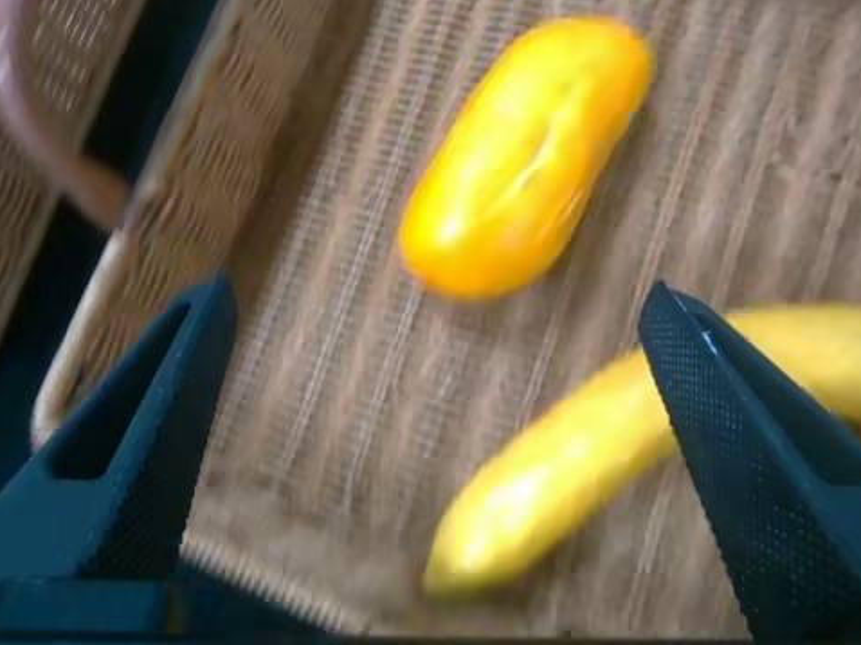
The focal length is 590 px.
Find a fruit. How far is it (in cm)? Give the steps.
Location: (499, 197)
Edge pixels: (455, 119), (591, 190)
Size in the image = √((591 - 455)² + (190 - 119)²) = 153 px
Physical size ≈ 5.7 cm
Distance = focal length · physical size / size in the image = 590 · 5.7 / 153 = 22.0 cm
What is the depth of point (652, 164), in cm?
24.5
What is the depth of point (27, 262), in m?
0.288
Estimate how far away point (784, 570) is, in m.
0.082
